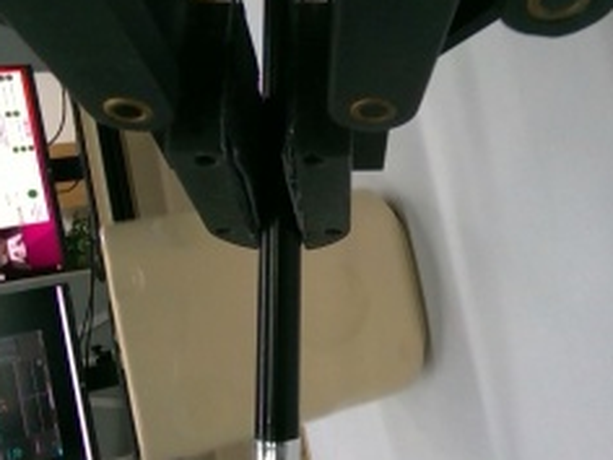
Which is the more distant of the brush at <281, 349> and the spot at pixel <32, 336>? the spot at pixel <32, 336>
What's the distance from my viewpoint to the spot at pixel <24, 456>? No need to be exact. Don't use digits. one hundred sixty centimetres
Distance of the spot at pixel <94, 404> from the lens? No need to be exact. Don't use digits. one hundred ninety-five centimetres
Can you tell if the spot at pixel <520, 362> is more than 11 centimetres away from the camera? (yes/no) yes
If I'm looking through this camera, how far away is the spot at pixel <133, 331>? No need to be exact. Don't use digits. eighteen centimetres
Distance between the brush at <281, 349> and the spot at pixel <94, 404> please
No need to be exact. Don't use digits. two hundred seven centimetres
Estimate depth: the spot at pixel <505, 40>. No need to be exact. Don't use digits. fifteen centimetres
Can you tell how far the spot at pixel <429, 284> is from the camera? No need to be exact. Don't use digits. twenty-one centimetres
